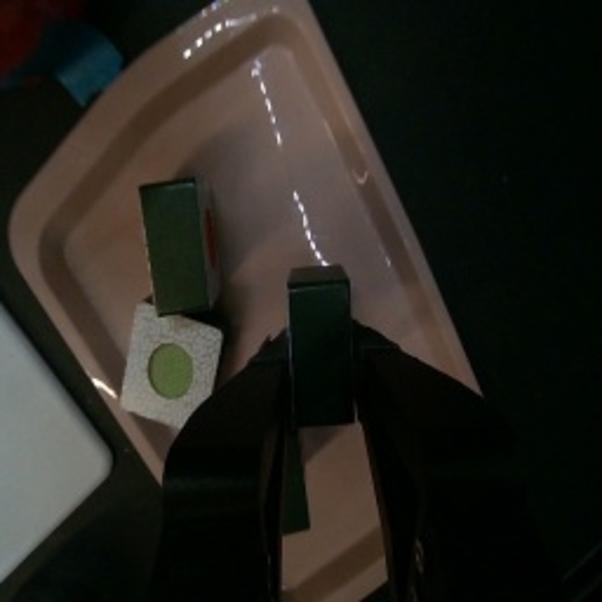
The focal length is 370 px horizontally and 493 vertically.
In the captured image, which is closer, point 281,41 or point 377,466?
point 377,466

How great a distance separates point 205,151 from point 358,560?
7.42 inches

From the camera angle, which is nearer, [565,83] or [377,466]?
[377,466]

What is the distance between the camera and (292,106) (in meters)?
0.169

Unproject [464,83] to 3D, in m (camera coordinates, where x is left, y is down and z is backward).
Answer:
(-0.076, -0.078, -0.173)

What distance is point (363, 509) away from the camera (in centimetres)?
21.2

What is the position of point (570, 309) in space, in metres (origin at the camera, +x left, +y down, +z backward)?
(-0.150, 0.003, -0.204)

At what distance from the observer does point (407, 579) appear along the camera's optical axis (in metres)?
0.097

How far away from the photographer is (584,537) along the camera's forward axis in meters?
0.231

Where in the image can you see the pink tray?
(353, 189)

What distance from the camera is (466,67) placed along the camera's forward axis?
0.565 feet

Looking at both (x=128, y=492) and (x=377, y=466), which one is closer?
(x=377, y=466)

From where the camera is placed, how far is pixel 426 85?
171mm

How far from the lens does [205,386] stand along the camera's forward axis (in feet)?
0.550

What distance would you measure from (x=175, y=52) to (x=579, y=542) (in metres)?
0.310

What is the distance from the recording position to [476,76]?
0.174 meters

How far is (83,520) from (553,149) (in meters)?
0.295

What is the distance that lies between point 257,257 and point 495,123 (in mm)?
128
